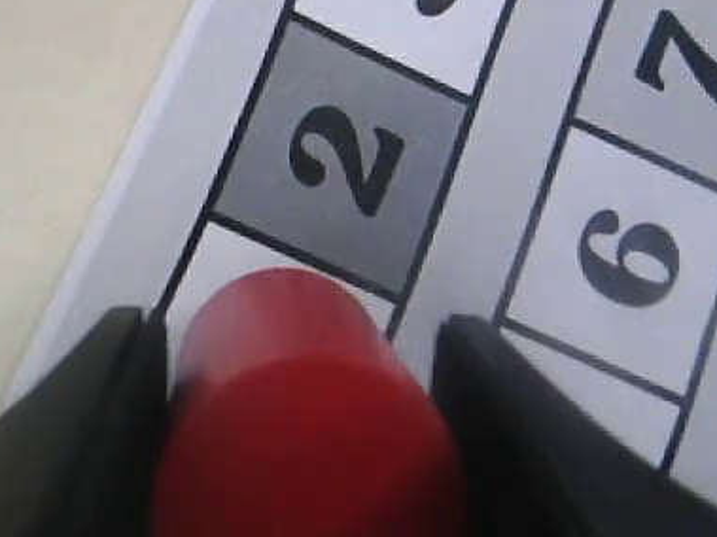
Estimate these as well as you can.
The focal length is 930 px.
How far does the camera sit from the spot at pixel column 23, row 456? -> roughly 8 cm
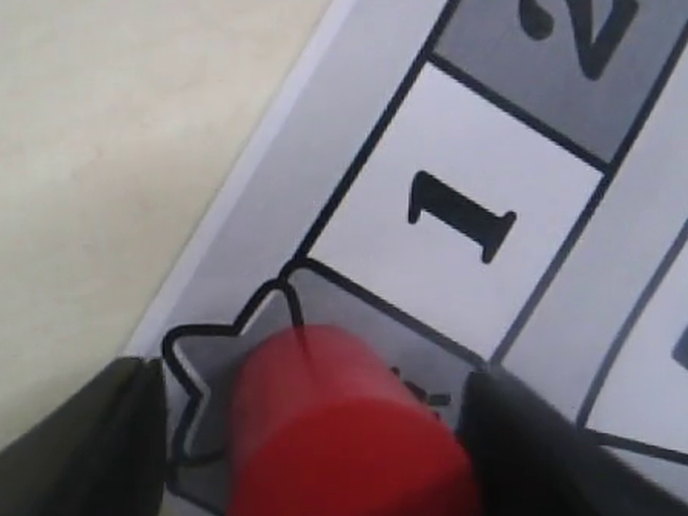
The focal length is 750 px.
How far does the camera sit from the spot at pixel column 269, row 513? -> roughly 9 cm
